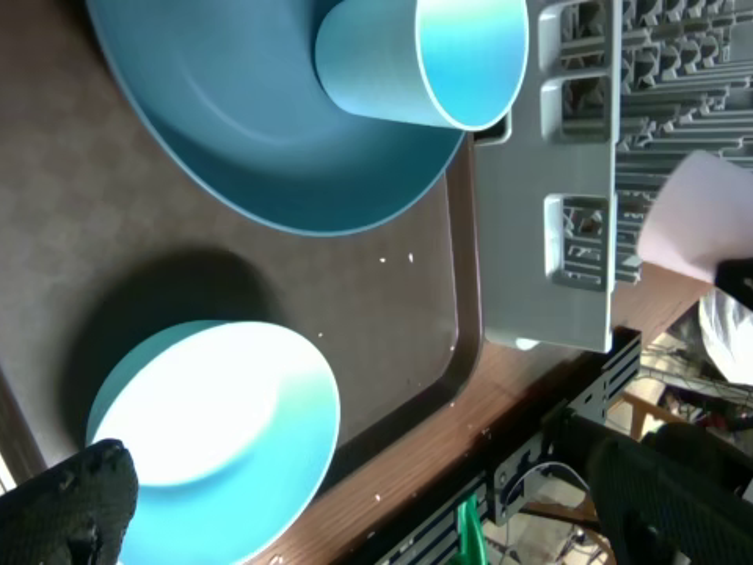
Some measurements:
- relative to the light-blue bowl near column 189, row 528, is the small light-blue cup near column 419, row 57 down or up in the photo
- Up
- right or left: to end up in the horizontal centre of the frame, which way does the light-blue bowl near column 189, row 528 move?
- Right
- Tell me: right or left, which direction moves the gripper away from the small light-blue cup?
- Left
